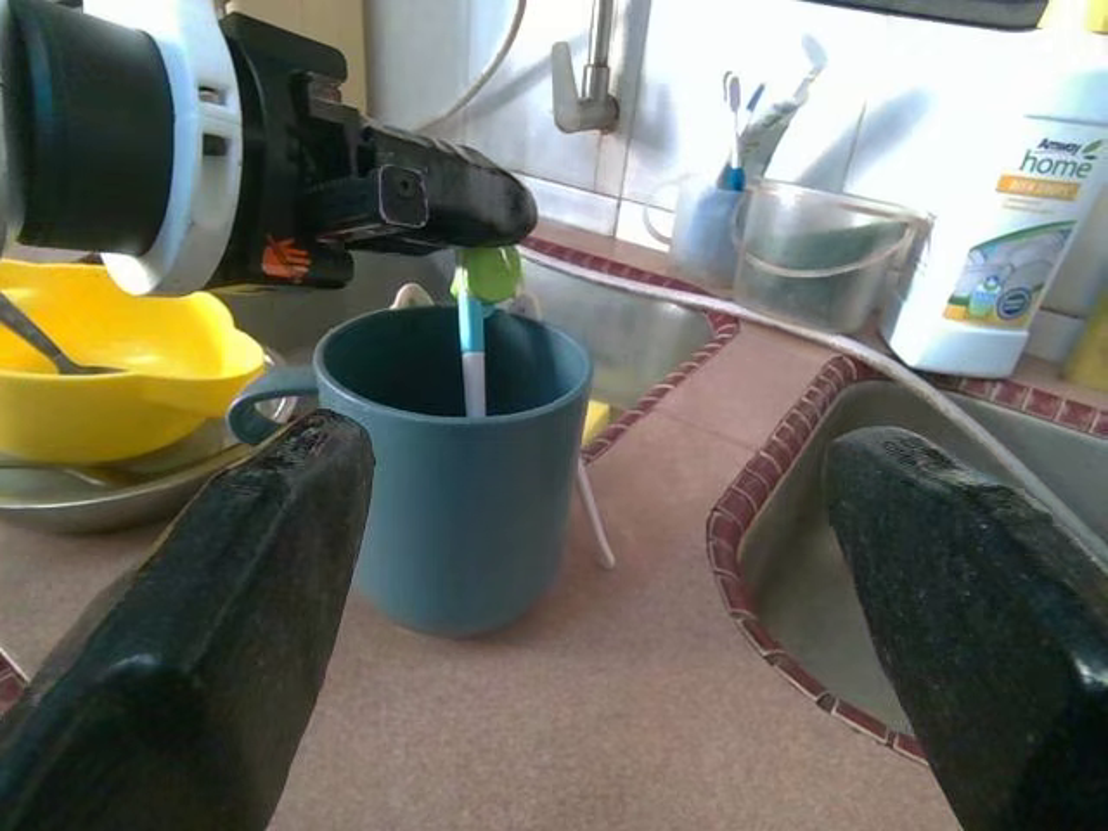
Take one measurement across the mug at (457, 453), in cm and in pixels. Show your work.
True size ≈ 11.0 cm
Edge pixels: (353, 319), (555, 579)
Apparent size = √((555 - 353)² + (579 - 319)²) = 329 px
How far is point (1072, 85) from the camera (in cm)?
37.8
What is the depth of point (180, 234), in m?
0.141
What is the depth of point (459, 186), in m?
0.195
